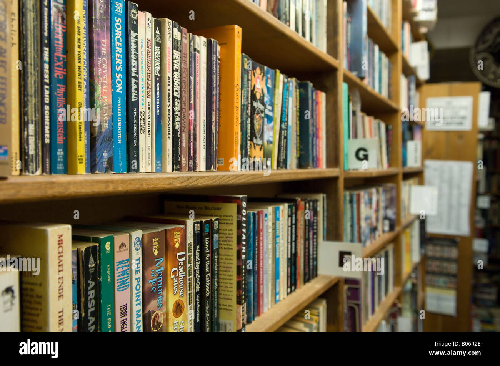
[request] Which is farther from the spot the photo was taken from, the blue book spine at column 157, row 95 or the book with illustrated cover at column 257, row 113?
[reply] The book with illustrated cover
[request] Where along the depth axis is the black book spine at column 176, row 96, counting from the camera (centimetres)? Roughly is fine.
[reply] Roughly 66 centimetres
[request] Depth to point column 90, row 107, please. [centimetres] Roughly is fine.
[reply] Roughly 55 centimetres
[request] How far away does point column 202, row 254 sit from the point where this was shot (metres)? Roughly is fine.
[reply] Roughly 0.71 metres
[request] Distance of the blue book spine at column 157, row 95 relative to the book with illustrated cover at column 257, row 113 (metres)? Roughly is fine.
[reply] Roughly 0.23 metres
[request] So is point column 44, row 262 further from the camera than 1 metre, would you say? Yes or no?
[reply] No
